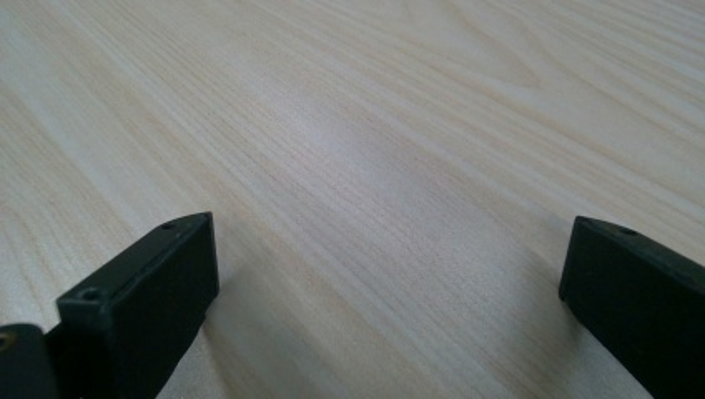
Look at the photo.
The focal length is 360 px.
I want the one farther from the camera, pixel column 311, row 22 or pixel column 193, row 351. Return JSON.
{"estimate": "pixel column 311, row 22"}
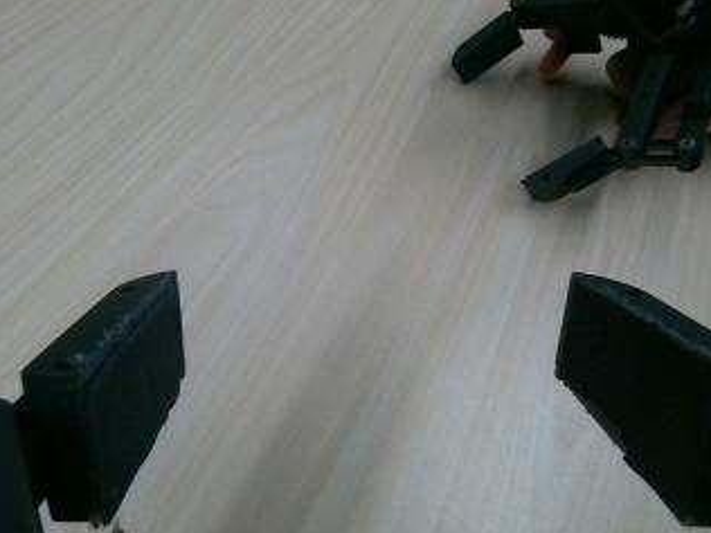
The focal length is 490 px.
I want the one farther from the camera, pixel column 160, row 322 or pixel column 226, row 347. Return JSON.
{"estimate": "pixel column 226, row 347"}
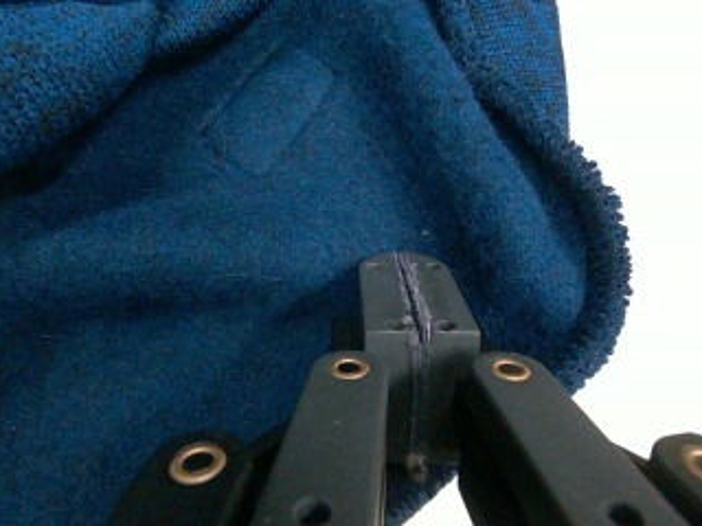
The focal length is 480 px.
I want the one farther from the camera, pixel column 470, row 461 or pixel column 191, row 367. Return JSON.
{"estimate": "pixel column 191, row 367"}
